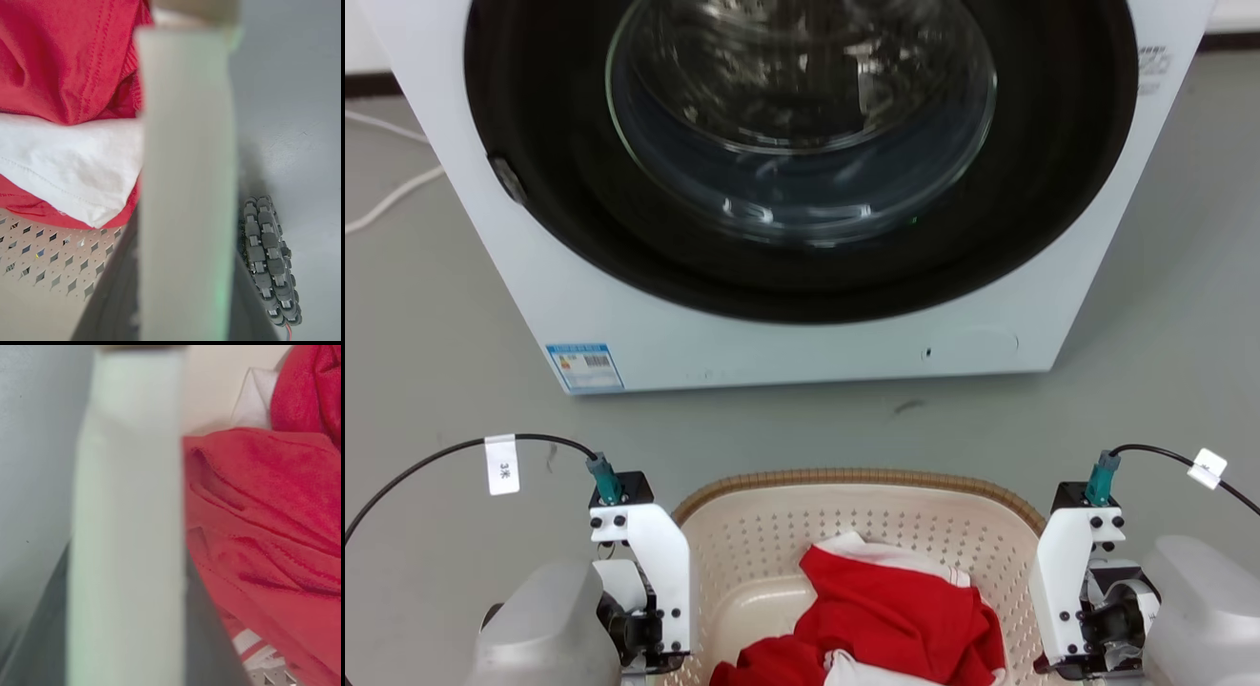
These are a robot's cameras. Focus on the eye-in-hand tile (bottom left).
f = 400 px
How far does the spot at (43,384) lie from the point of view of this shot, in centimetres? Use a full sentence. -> Seen from the camera, the spot at (43,384) lies at a depth of 36.6 centimetres.
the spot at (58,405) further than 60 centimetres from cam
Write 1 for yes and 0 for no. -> 0
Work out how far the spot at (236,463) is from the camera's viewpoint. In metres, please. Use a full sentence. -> The spot at (236,463) is at a depth of 0.204 metres.
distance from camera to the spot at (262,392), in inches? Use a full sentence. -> The z-distance from the camera to the spot at (262,392) is 9.0 inches.
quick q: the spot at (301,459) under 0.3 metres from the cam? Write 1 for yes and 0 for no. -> 1
